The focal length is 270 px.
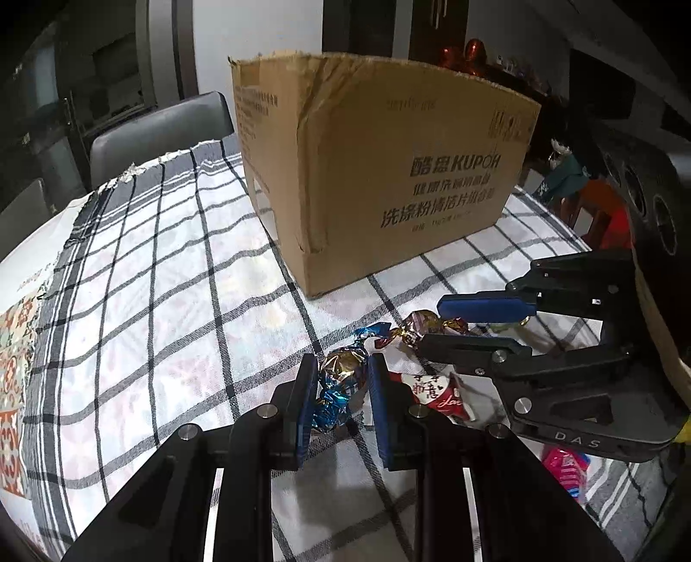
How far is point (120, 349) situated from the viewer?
5.86 inches

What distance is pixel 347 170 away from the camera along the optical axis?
4.63 inches

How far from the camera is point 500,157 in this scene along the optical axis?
0.551 feet

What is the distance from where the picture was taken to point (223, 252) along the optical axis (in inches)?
8.53

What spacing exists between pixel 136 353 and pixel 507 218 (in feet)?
1.329

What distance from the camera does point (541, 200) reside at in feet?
1.432

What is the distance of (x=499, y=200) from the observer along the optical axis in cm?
22.3

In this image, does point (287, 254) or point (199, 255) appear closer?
point (287, 254)

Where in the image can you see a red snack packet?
(436, 389)

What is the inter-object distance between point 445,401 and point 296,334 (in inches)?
3.91

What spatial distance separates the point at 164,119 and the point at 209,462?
2.177ft

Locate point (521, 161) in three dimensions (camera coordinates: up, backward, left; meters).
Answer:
(0.127, -0.188, -0.171)

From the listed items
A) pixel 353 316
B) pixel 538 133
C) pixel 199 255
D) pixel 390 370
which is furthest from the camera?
pixel 538 133

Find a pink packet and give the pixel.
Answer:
[566, 466]

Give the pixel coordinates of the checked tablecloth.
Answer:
(172, 324)

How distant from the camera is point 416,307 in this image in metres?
0.185

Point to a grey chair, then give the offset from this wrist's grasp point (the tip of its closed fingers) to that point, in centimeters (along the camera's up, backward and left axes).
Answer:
(159, 129), offset (40.2, -27.1, 40.8)

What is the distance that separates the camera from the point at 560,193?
0.379 m

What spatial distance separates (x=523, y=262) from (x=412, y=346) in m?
0.181

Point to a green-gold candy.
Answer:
(505, 326)

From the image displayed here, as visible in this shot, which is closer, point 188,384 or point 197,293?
point 188,384

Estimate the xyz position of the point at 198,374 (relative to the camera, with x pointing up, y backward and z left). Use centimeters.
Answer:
(-5.1, -14.6, 9.1)

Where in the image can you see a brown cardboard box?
(388,172)
